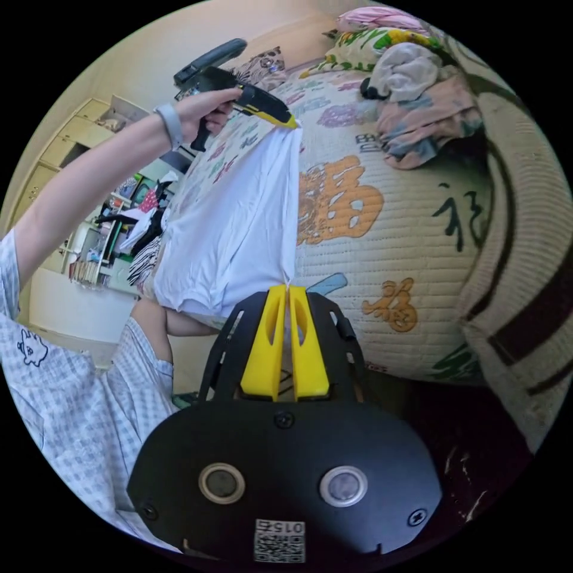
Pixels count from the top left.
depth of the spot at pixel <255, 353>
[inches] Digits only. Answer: 2.8
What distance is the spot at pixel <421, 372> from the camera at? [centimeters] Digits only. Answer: 14.2
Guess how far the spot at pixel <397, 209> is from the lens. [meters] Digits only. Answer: 0.155
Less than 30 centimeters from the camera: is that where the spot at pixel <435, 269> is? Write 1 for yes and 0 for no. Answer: 1
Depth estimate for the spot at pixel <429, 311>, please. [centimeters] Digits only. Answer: 12.6
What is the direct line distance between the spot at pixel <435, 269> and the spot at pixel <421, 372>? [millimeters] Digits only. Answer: 115
